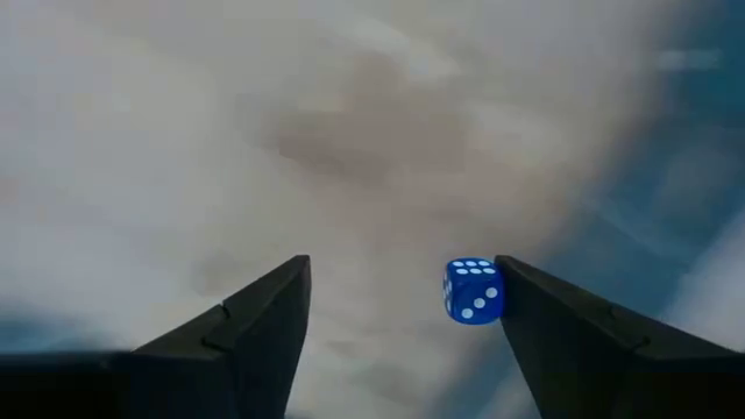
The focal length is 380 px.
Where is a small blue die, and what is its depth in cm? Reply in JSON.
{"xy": [474, 290], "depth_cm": 9.8}
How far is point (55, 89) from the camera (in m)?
0.20
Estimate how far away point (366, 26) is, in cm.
18.9
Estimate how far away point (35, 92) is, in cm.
20.1
